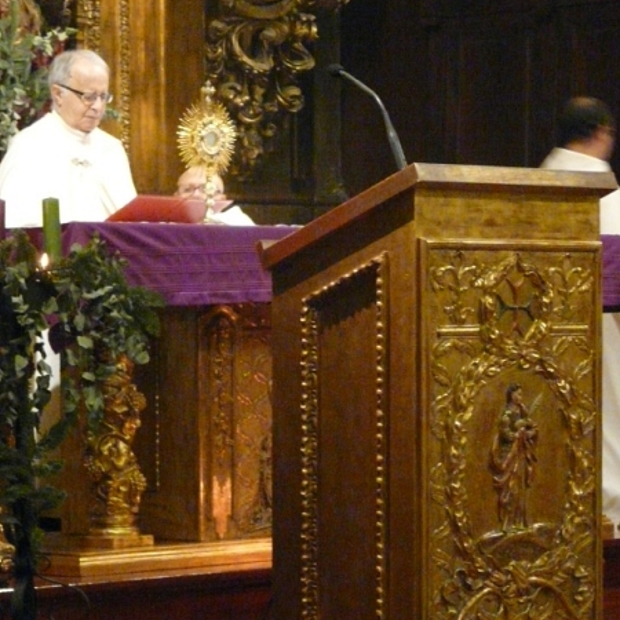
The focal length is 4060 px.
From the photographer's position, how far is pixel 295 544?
7.55 metres

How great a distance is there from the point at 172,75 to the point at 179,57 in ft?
0.29

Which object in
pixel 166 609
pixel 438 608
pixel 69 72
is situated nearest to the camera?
pixel 438 608

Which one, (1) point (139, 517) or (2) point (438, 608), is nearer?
(2) point (438, 608)

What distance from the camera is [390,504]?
7243 millimetres

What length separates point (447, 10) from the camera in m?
19.1

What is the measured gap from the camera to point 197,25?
57.2ft

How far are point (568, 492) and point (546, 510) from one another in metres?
0.11

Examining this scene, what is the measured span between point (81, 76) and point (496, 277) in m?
6.04

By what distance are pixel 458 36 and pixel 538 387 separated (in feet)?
38.0

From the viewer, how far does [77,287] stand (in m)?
10.2

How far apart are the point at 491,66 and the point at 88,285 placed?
345 inches

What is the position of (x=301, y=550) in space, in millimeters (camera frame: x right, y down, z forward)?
(-17, 445, 7524)

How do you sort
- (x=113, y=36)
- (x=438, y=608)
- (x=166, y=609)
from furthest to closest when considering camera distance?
(x=113, y=36) → (x=166, y=609) → (x=438, y=608)

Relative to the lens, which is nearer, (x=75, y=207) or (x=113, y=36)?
(x=75, y=207)

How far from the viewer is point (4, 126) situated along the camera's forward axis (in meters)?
15.6

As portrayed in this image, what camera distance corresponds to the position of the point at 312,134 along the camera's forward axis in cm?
1859

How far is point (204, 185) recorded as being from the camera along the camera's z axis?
13.9m

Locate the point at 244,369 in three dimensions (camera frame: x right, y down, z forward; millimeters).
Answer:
(-197, 180, 12210)

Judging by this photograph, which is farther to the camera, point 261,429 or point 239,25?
point 239,25

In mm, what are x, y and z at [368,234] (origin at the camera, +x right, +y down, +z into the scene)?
(106, -136, 7337)

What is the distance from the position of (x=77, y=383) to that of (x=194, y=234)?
0.58 m

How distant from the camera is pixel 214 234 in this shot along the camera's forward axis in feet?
39.1
